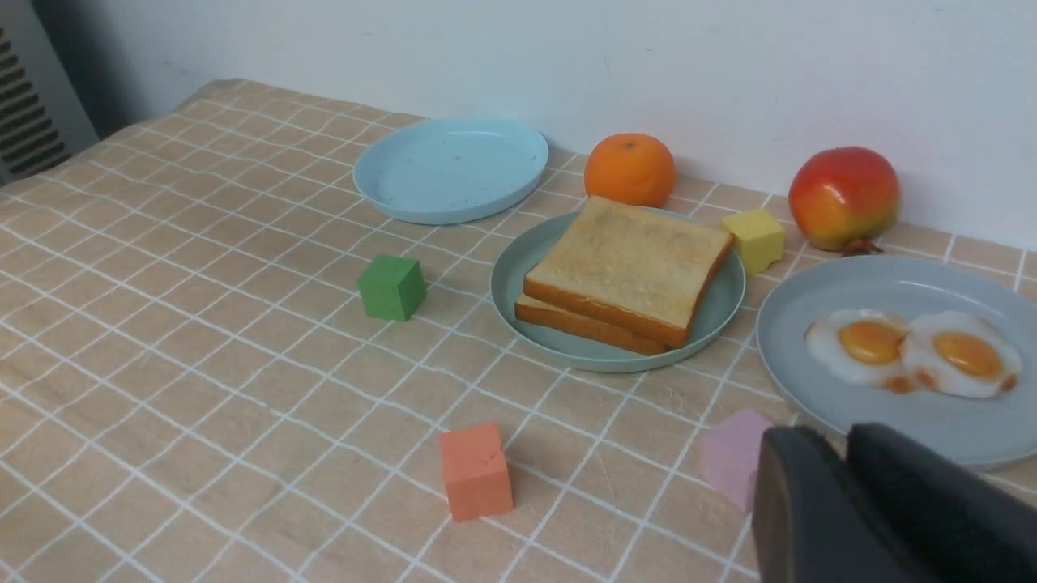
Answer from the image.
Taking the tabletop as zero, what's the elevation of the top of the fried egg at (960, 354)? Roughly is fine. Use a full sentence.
Measured up from the tabletop, the highest point of the fried egg at (960, 354) is at 21 mm.
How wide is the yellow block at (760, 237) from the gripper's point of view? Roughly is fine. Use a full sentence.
From the image, the width of the yellow block at (760, 237) is estimated at 38 mm.
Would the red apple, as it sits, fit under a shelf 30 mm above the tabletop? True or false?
false
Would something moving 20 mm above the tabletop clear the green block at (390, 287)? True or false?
false
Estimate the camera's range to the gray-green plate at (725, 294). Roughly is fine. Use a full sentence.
Looking through the camera, the gray-green plate at (725, 294) is about 529 mm away.
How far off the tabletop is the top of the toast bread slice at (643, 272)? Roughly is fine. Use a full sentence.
The top of the toast bread slice at (643, 272) is 48 mm above the tabletop.
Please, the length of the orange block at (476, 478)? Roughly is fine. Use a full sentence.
Based on the photo, the length of the orange block at (476, 478) is estimated at 49 mm.
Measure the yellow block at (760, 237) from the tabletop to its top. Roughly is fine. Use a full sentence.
In this pose, the height of the yellow block at (760, 237) is 35 mm.
